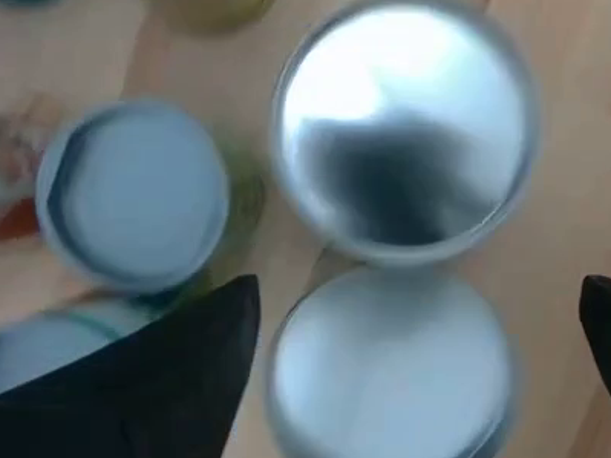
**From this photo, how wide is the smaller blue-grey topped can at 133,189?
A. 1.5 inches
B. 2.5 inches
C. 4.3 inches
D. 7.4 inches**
B

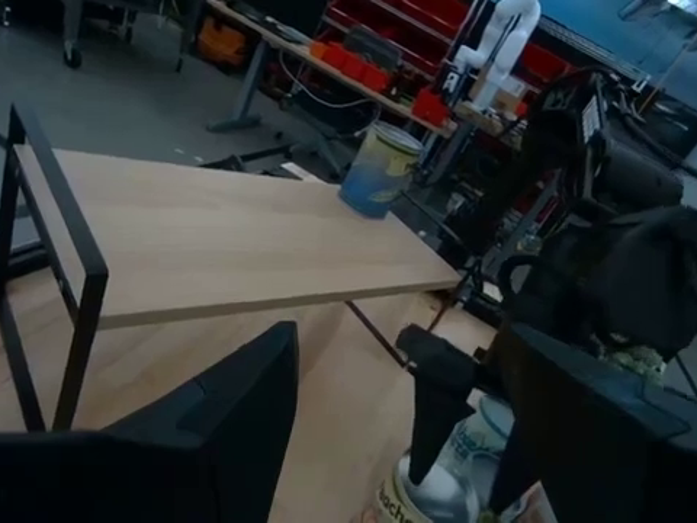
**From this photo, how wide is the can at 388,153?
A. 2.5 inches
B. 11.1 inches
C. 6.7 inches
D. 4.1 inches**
A

